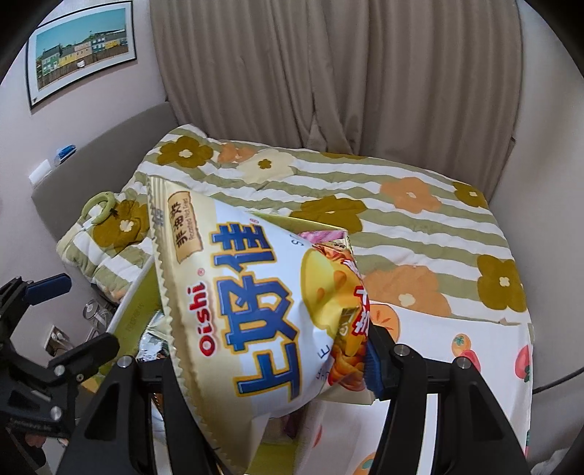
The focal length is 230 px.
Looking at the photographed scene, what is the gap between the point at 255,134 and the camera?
4.360 feet

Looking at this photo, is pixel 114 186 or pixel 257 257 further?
pixel 114 186

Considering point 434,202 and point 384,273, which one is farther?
point 434,202

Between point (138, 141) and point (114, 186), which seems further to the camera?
point (138, 141)

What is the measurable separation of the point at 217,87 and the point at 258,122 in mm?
365

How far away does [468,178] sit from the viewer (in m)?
1.007

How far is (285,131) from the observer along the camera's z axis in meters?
1.246

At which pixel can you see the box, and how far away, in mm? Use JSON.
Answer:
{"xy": [128, 311], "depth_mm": 226}

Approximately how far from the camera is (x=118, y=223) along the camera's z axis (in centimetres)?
69.1

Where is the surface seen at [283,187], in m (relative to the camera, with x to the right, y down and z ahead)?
(-0.039, -0.267, 0.944)

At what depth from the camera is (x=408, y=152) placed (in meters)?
1.080

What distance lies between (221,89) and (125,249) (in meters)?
1.089

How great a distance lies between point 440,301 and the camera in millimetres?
539

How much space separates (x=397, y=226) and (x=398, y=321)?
0.513 m

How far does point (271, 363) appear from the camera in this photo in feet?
0.203

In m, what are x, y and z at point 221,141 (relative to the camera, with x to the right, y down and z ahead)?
(-0.436, -0.659, 1.216)

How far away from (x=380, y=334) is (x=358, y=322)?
0.68 inches

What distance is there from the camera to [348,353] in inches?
3.18
